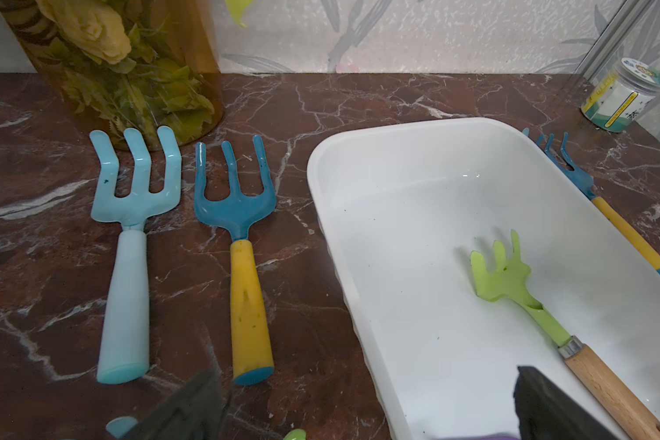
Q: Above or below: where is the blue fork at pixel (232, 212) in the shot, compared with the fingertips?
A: above
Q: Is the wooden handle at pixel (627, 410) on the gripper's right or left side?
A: right
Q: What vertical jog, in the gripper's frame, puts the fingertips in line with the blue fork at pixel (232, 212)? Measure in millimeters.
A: down 31
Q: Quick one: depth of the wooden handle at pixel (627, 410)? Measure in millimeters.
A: 223
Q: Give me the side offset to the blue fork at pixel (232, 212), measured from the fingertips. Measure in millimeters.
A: left 122
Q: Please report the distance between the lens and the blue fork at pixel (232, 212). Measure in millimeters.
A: 267
